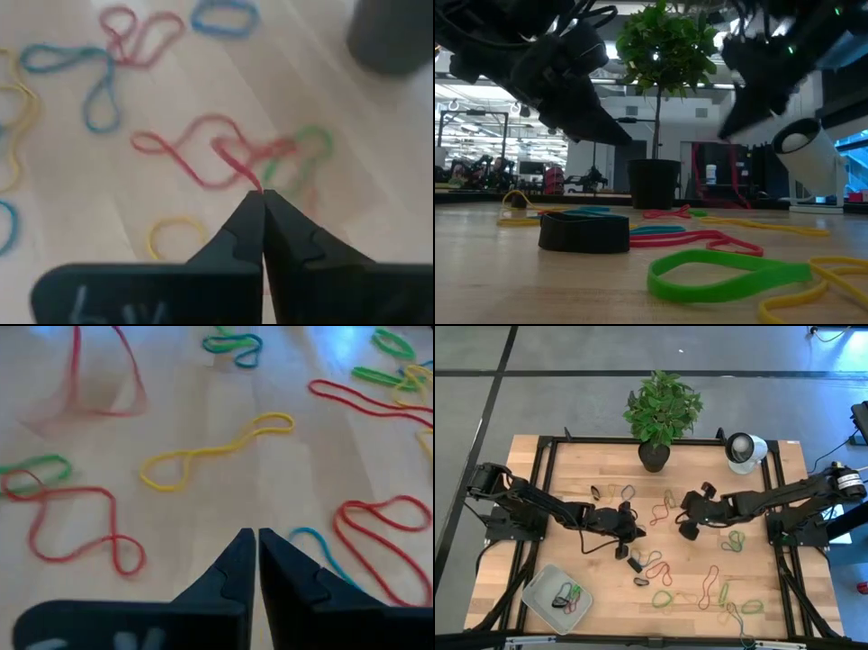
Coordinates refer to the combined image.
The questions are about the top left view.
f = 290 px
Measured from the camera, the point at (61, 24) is 28.1 centimeters away.
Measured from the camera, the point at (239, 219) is 8.1 centimeters away.
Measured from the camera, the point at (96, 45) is 27.2 centimeters away.
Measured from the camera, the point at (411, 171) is 23.3 centimeters away.
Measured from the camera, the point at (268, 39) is 28.3 centimeters away.
